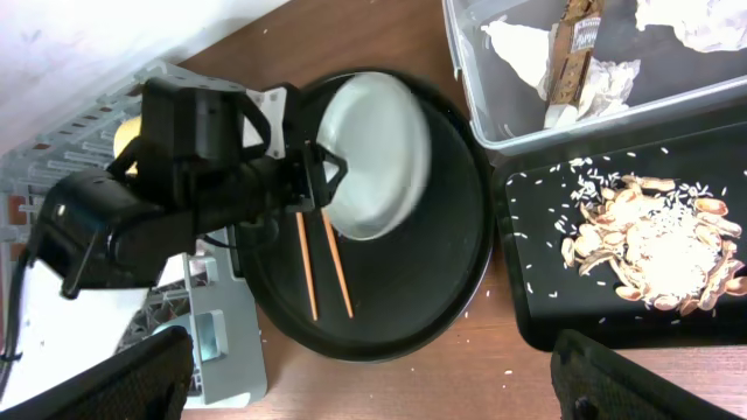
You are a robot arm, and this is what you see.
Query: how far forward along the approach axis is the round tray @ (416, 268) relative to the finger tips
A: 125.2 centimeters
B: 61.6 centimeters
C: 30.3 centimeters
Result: C
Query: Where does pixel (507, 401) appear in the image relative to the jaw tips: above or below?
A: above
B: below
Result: B
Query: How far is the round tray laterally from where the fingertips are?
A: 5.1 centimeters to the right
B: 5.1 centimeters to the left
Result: A
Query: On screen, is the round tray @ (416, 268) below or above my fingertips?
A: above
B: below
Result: A
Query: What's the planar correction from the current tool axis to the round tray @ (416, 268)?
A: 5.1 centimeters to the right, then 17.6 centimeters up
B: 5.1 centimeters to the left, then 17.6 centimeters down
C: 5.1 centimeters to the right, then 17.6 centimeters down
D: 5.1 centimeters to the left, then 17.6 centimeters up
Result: C
